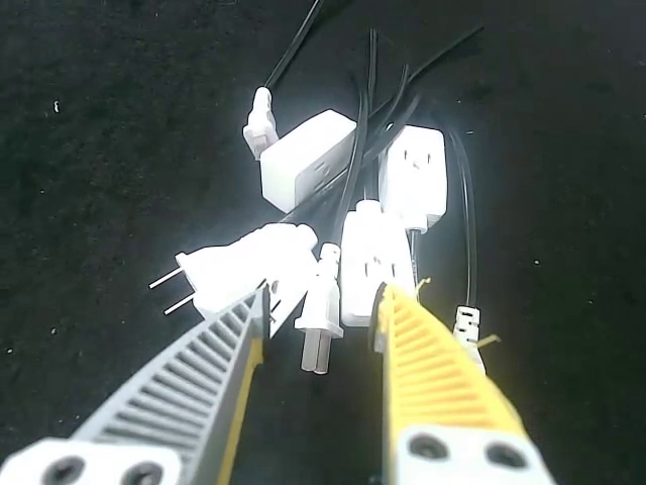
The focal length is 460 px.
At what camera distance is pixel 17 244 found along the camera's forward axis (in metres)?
0.20

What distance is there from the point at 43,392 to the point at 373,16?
0.949ft

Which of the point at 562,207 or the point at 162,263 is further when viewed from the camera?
the point at 562,207

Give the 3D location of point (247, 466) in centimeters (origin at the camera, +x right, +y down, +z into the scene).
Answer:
(-2.4, 8.7, 17.5)

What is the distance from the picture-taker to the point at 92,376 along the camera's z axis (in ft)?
0.60

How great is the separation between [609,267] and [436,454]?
21.6 centimetres

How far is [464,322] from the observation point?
0.20 m

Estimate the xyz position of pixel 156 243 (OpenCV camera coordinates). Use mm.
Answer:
(-71, 3, 213)

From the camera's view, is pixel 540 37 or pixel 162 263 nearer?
pixel 162 263

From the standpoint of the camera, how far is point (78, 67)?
0.844 feet

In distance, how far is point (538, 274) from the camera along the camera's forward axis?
234mm

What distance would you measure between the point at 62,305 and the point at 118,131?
9.5 cm

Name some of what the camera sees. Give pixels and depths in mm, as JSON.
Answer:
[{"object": "socket block", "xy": [368, 258], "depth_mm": 199}, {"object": "larger plug", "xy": [236, 275], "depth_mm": 189}, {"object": "small two-prong plug", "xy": [318, 327], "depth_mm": 179}, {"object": "white adapter", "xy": [308, 167], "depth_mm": 203}]

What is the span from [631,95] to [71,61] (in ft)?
1.17

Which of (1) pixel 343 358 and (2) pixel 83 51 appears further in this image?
(2) pixel 83 51

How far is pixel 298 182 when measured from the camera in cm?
20.2

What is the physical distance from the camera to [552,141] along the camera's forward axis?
280mm

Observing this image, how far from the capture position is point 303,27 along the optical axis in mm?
296
